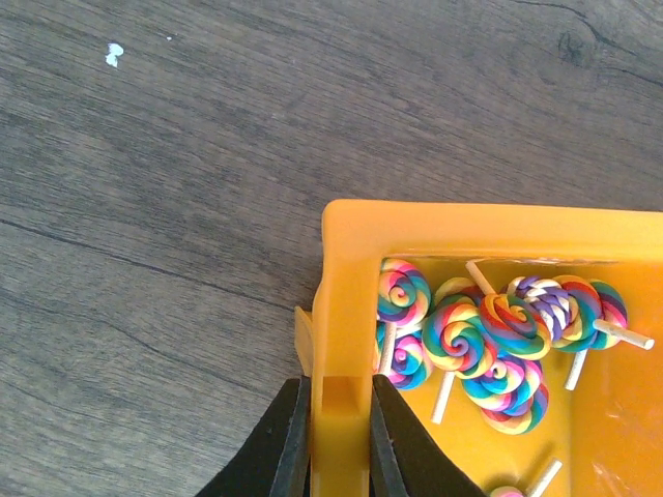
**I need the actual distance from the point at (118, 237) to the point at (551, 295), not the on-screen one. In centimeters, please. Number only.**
14.7

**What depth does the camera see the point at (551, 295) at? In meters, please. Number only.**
0.132

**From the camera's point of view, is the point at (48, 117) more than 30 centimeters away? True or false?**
false

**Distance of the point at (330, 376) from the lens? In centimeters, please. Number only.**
7.1

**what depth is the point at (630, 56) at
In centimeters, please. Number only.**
17.1

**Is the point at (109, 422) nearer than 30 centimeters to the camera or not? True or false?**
true

